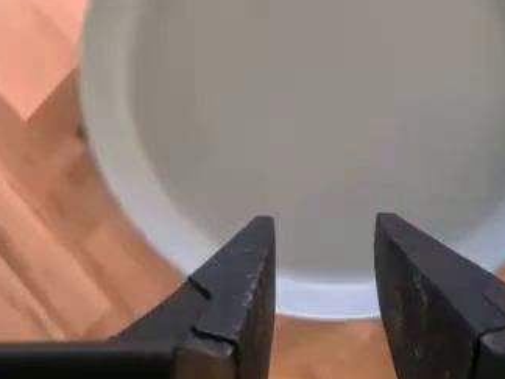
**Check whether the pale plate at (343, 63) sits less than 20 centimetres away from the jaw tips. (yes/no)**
yes

